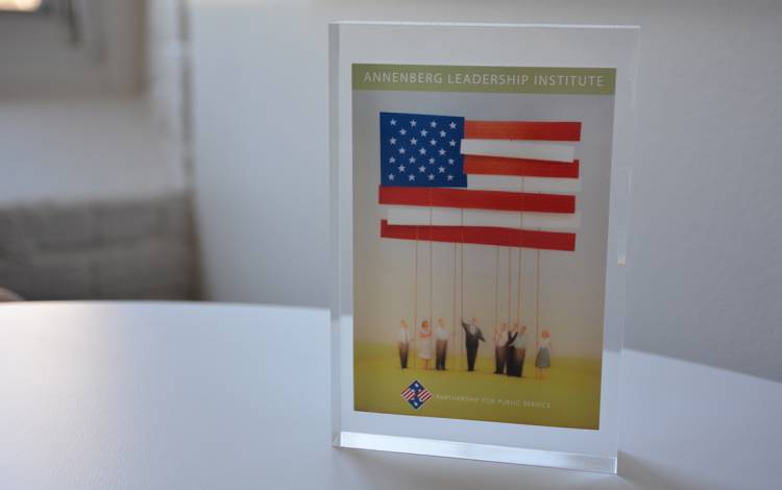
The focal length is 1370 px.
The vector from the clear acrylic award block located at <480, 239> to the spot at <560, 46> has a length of 84 millimetres.
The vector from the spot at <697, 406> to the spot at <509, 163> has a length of 157 millimetres.
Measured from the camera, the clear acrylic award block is 561 millimetres away.
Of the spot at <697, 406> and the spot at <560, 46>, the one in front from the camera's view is the spot at <560, 46>.
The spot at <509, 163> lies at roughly 554 millimetres from the camera.
